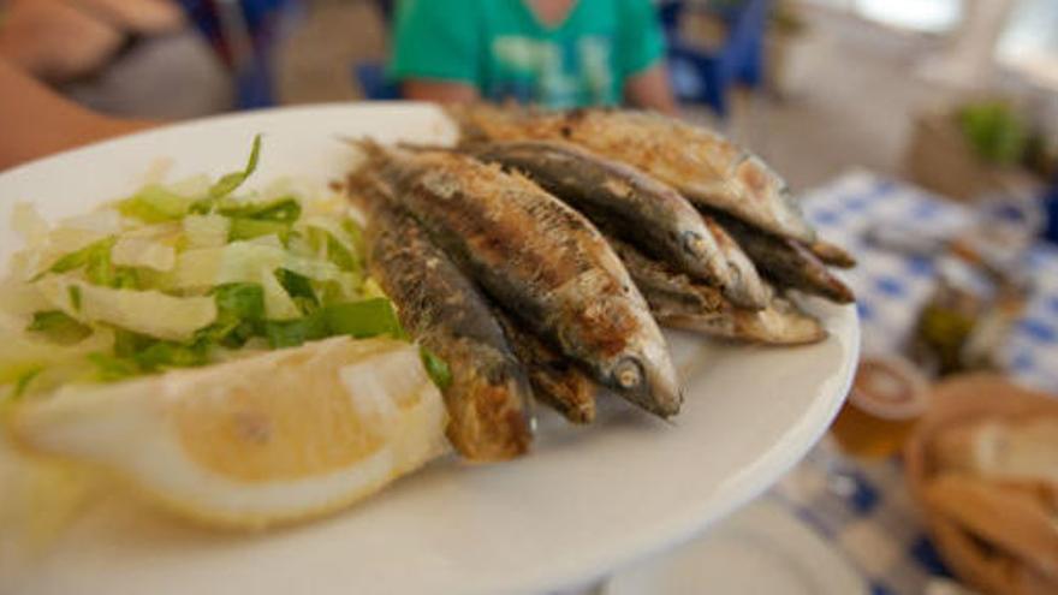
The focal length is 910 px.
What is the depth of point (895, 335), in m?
0.75
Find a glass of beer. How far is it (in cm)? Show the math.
Pixel: (880, 406)
Opposite edges: (853, 454), (908, 361)
Apparent size = √((908 − 853)² + (454 − 361)²) = 108 px
Actual size ≈ 7.0 cm
Distance = focal length × actual size / apparent size = 910 × 7.0 / 108 = 59.0 cm
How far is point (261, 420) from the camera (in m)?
0.32
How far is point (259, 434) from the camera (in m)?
0.32
